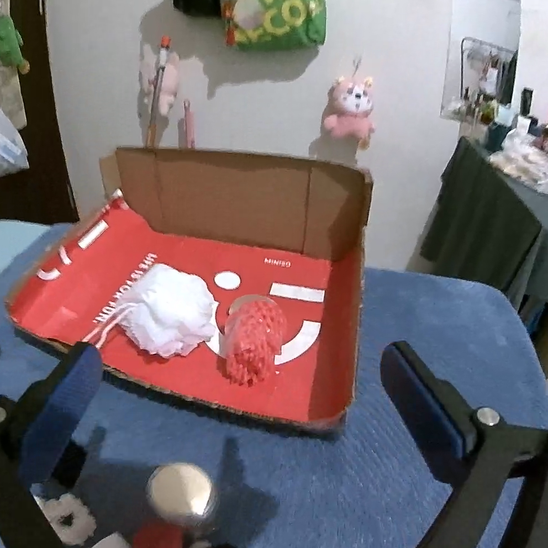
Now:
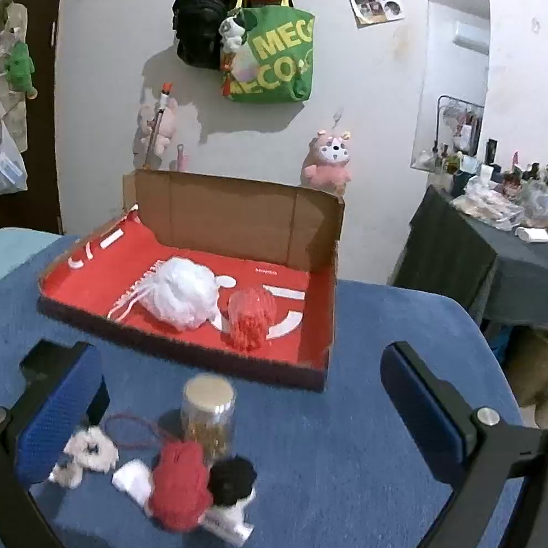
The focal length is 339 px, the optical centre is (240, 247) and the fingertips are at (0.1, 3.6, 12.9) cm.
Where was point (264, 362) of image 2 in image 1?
[262, 418]
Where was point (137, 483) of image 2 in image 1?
out of view
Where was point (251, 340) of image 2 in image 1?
[252, 373]
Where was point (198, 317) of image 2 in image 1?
[188, 342]
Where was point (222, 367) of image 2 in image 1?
[216, 412]
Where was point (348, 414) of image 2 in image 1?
[368, 467]
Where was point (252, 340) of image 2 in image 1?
[253, 373]
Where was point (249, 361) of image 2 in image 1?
[244, 415]
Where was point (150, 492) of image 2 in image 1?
out of view
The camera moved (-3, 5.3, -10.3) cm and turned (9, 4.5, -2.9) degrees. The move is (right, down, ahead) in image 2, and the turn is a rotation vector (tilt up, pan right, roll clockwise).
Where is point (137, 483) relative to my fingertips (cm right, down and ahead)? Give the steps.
In image 1: out of view, so can't triangulate
Estimated depth ≈ 20.6 cm
Right of the camera ≈ -7.9 cm
Down from the camera ≈ 18.2 cm
Offset = (right, down, depth) − fingertips = (-7.9, 18.2, 20.6) − (0.1, 3.6, 12.9) = (-8.0, 14.6, 7.7) cm
Between the fingers? no
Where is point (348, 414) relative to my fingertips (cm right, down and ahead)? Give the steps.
In image 1: (368, 467)
Lens distortion: too large to triangulate
Estimated depth ≈ 30.0 cm
Right of the camera ≈ 11.0 cm
Down from the camera ≈ 16.8 cm
Offset = (right, down, depth) − fingertips = (11.0, 16.8, 30.0) − (0.1, 3.6, 12.9) = (10.9, 13.2, 17.1) cm
Between the fingers? no
